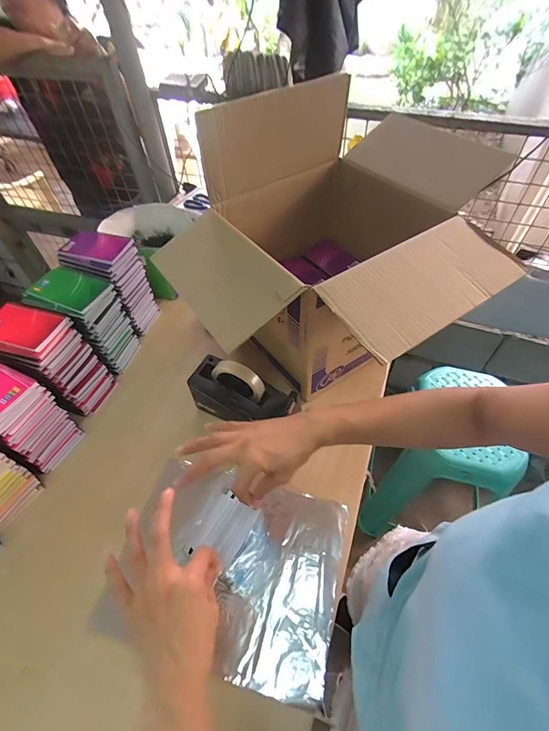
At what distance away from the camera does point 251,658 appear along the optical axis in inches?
19.07

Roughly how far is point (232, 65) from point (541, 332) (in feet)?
4.572

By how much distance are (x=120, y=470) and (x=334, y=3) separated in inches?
63.61

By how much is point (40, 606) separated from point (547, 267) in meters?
1.624

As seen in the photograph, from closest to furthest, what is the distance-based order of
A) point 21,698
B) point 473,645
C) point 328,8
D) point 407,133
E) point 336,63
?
point 473,645 < point 21,698 < point 407,133 < point 328,8 < point 336,63

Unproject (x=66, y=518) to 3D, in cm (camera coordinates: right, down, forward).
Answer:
(-40.3, 29.7, 68.0)

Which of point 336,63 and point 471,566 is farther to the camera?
point 336,63

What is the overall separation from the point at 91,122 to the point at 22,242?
1.181m

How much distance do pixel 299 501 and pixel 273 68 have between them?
1.169 meters

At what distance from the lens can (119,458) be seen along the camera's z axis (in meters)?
0.784

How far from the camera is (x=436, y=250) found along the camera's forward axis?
1.834 feet

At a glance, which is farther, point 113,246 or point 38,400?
point 113,246

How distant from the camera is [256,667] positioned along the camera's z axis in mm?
478

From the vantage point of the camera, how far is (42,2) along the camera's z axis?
1.047 meters

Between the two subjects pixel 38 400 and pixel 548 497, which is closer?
pixel 548 497

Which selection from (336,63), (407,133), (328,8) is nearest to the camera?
(407,133)

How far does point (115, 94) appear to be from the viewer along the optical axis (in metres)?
1.133

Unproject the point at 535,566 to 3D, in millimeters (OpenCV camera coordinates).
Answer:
(149, 115, 200)

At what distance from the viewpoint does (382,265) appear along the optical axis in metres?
0.523

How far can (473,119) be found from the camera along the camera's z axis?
949mm

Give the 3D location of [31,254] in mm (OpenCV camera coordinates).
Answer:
(-1518, -693, 2195)

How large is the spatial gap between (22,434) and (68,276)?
31.0 centimetres

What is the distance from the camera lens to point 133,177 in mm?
1442
